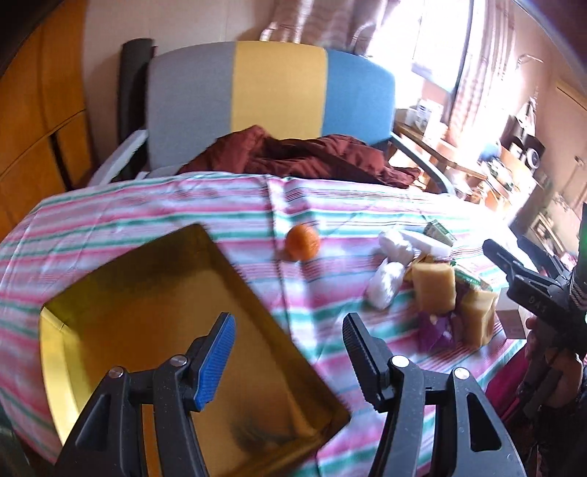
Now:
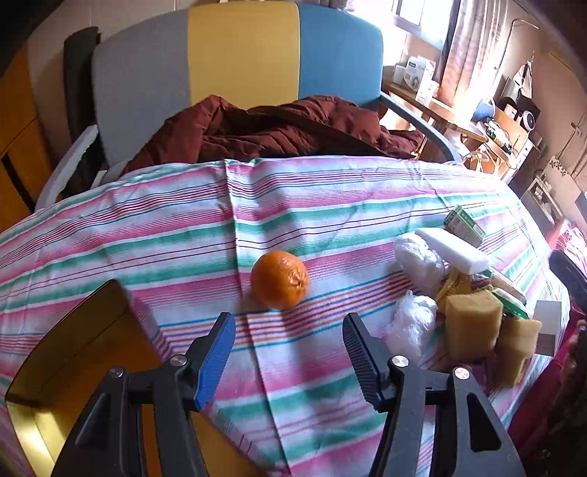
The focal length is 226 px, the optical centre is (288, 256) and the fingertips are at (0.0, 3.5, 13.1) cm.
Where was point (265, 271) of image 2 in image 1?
[295, 233]
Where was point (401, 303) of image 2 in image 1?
[380, 266]
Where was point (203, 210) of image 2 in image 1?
[251, 202]
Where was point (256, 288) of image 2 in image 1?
[287, 245]
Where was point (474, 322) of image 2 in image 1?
[432, 280]
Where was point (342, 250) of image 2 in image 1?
[342, 236]
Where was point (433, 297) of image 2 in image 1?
[403, 265]
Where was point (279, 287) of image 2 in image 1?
[304, 242]
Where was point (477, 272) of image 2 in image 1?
[439, 255]
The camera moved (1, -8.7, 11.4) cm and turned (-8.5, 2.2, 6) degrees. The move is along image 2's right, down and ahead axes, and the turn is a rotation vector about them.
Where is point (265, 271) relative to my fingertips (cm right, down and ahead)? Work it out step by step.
Same point in image 1: (295, 233)
Lens distortion: small
Corrected for the turn = (295, 233) rotated by (8.5, -2.2, -6) degrees = (282, 198)
Parallax in y = 198 - 271 = -73 px
Pixels from centre = 198 - 256 = -58 px
Depth = (focal length * move down - pixels from centre * move ahead) / parallax = (226 * (-8.7) - (-58) * 11.4) / (-73) = (-1966.2 - (-661.2)) / (-73) = -1305 / (-73) = 17.9 cm
Right of the camera = (x - centre x) * depth / focal length = (265 - 288) * 17.9 / 226 = -1.8 cm
Down from the camera = (y - centre y) * depth / focal length = (271 - 256) * 17.9 / 226 = 1.2 cm
From the fingertips = (right, down, depth) - fingertips = (-1.8, 1.2, 17.9) - (0.0, 3.5, 13.1) = (-1.8, -2.3, 4.8) cm
Between the fingers? no
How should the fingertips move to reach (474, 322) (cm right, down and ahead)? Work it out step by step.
Same point in image 1: (432, 280)
Lens distortion: too large to triangulate
Estimated depth ~ 14.3 cm
Right of the camera ~ 16.6 cm
Down from the camera ~ 5.9 cm
From the fingertips = (right, down, depth) - fingertips = (16.6, 5.9, 14.3) - (0.0, 3.5, 13.1) = (16.6, 2.4, 1.2) cm
Between the fingers? no
